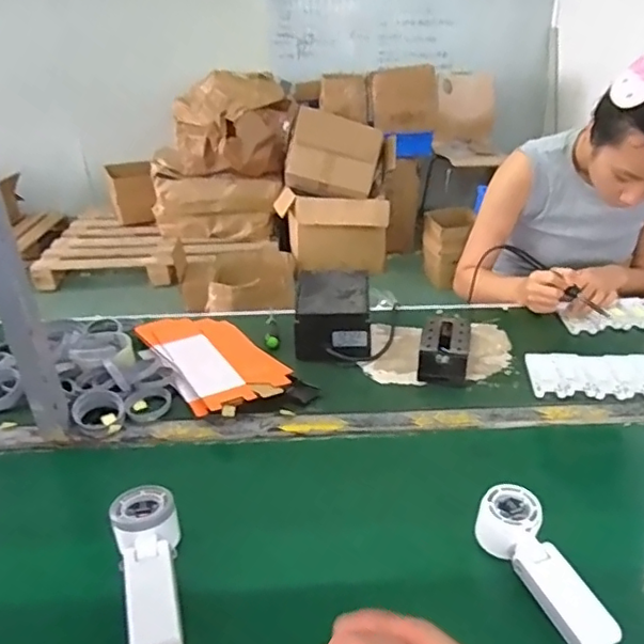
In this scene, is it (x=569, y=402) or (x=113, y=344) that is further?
(x=113, y=344)

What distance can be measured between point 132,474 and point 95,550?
98 millimetres

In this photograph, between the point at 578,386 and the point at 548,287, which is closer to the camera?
the point at 578,386

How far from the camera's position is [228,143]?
2801 mm

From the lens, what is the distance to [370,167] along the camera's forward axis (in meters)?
2.717

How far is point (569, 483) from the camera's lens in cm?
117.9

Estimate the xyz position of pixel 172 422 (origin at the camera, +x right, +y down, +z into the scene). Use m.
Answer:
(-0.189, 0.134, 0.798)

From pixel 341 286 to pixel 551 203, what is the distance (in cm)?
45.1

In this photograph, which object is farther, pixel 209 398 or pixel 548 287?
pixel 548 287

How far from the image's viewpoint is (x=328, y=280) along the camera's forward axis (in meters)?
0.964

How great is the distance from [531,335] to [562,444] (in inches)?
12.44

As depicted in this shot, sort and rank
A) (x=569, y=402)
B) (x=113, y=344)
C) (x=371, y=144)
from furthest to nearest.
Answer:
1. (x=371, y=144)
2. (x=113, y=344)
3. (x=569, y=402)

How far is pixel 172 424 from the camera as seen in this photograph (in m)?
0.795

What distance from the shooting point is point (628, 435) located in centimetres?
200.1

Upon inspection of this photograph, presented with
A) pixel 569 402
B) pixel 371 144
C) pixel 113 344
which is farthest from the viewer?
pixel 371 144

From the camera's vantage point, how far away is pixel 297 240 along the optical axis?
2.882 meters

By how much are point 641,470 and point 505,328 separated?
4.420 feet

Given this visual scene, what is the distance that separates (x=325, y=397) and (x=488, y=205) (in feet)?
1.801

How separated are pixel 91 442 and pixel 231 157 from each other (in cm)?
224.7

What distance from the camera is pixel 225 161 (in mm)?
2865

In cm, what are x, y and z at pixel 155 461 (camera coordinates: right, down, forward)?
(-20.8, 18.2, 78.2)

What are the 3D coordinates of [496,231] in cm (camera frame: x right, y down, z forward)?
(33.4, -16.6, 114.4)

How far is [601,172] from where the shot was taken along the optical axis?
37.28 inches
